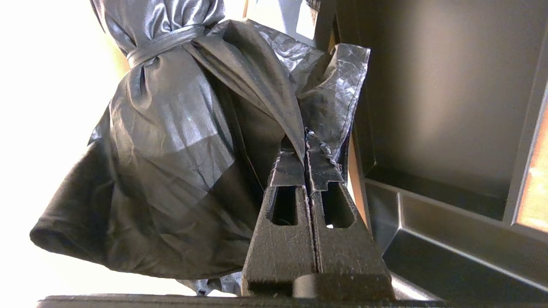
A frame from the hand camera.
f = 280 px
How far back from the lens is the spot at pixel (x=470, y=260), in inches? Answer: 26 in
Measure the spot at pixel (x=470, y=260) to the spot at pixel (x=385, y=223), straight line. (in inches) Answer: 8 in
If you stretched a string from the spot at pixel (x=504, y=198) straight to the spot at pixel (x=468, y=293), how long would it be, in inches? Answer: 13 in
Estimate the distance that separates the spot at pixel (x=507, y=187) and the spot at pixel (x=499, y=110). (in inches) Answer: 5 in
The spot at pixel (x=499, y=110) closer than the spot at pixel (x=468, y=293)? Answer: Yes
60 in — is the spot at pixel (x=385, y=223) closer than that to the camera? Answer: Yes
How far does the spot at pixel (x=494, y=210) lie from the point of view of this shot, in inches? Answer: 16 in
